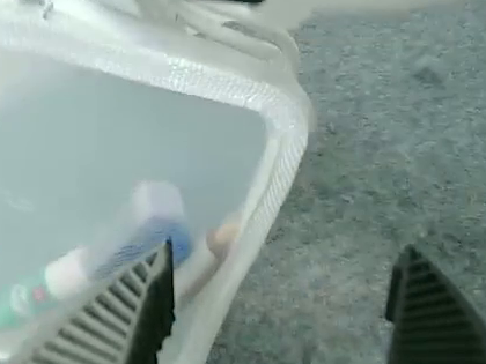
Calculate the distance from pixel (344,110) to pixel (122,359). (in centimeters) A rough figure will do. 35 cm.
depth of pixel (242,351)
(in centimeters) A rough figure will do. 29 cm.
what depth is pixel (302,275) at
(in centimeters) A rough figure will do. 32 cm.
Camera-to-pixel (378,27) range (centimeters)? A rough figure will do. 48 cm.
Pixel (359,273) is how far from the camera (centimeters)? A rough figure will do. 32 cm.
What's the distance to pixel (429,112) from the camera position (centimeters)? A rough figure will do. 41 cm.
i need the depth for pixel (344,110)
(in centimeters) A rough figure will do. 41 cm.
